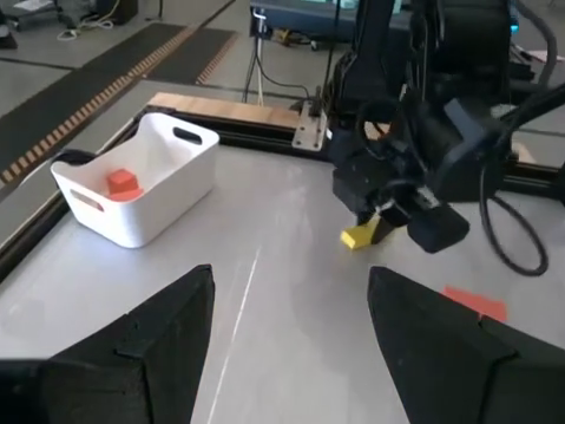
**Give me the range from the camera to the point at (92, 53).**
Roughly 328.8 cm.

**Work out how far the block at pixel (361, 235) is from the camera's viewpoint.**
About 49.9 cm.

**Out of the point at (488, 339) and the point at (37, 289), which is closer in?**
The point at (488, 339), I think.

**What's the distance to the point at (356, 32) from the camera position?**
Roughly 52.4 cm.

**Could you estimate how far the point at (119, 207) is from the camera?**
Maybe 42.0 cm.

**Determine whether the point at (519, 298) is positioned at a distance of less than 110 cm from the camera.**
yes

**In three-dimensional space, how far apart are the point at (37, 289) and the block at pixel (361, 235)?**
They're about 39.3 cm apart.

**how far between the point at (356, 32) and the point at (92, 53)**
Approximately 349.5 cm.

